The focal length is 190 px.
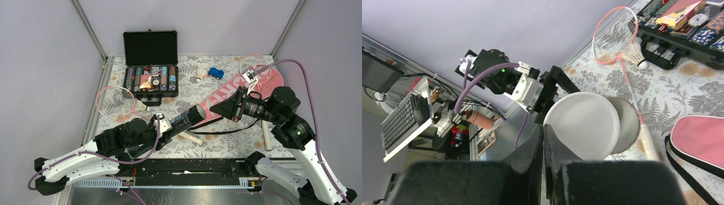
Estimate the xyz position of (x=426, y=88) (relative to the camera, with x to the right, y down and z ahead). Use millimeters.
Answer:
(-447, -61, 693)

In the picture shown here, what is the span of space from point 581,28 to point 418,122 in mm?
775

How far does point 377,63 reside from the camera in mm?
548

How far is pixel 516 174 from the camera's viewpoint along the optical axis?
3.9 cm

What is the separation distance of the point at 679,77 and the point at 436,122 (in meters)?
1.509

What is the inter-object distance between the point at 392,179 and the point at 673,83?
2415 millimetres

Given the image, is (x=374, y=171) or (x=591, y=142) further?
(x=374, y=171)

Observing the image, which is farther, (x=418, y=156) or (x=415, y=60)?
(x=418, y=156)

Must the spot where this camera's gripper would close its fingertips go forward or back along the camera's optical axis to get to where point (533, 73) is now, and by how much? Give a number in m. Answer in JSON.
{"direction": "forward", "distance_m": 0.148}

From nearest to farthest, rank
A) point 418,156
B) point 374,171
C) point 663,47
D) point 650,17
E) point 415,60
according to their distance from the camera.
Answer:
point 663,47
point 650,17
point 415,60
point 374,171
point 418,156

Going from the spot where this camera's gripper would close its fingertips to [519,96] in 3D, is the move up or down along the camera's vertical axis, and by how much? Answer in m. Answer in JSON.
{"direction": "up", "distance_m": 0.032}

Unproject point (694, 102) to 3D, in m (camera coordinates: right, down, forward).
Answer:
(0.368, -0.006, 0.448)

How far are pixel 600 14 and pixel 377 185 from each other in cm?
231.2

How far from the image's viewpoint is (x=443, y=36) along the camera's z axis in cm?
68.6

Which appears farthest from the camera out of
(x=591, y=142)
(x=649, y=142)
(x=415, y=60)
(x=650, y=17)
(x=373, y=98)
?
(x=373, y=98)

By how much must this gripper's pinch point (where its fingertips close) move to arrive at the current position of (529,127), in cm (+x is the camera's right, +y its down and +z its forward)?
(-6.7, 8.0, 64.9)

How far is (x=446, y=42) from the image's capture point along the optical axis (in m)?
0.702

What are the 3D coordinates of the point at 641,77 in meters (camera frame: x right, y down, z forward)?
(0.300, -0.083, 0.571)

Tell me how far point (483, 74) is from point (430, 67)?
597 mm

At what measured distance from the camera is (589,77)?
2.336 feet

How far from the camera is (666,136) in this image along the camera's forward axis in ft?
1.469

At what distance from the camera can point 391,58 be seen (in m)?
0.660

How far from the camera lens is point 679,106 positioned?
465mm

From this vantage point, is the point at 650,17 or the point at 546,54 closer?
the point at 650,17

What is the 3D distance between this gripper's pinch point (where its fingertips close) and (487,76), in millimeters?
226

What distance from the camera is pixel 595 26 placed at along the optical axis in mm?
859

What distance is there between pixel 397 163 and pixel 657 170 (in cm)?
251.5
